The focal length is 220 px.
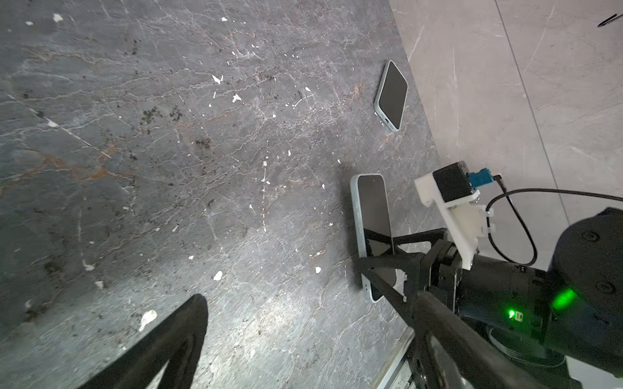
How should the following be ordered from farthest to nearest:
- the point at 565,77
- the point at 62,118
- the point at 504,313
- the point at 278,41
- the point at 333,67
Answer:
the point at 565,77
the point at 333,67
the point at 278,41
the point at 504,313
the point at 62,118

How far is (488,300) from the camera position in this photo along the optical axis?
0.633 ft

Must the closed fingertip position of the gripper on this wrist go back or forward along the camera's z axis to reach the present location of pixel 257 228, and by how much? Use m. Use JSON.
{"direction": "forward", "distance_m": 0.126}

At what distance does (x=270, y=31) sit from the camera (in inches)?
11.35

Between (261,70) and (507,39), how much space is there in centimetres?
55.1

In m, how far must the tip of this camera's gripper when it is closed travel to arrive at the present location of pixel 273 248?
0.139

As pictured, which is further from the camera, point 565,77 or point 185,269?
point 565,77

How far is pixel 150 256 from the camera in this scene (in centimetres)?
16.5

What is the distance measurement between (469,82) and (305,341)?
2.058 ft

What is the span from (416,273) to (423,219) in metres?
0.269

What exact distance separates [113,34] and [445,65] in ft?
2.149

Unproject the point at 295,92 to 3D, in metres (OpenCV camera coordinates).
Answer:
(-0.021, -0.116, 0.293)

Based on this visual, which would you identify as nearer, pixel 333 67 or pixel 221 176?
pixel 221 176

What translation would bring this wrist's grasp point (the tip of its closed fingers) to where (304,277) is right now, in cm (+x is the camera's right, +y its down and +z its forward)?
(-0.7, 4.5, 14.8)

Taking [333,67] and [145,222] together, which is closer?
[145,222]

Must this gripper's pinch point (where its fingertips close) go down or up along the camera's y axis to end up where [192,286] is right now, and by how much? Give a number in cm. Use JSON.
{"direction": "down", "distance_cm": 2.7}

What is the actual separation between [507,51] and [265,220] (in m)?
0.614

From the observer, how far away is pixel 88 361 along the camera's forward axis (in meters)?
0.136

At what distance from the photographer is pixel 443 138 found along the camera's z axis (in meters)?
0.596

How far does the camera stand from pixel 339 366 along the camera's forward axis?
247 millimetres

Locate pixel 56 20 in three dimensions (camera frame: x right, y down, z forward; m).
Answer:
(-0.187, -0.112, 0.160)

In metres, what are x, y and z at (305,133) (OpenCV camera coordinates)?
(-0.008, -0.063, 0.288)

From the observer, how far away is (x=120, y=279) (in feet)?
0.500

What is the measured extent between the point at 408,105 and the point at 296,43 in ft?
1.022

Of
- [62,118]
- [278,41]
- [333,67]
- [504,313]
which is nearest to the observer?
[62,118]

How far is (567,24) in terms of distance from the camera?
1.333ft

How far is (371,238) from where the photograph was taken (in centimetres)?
28.5
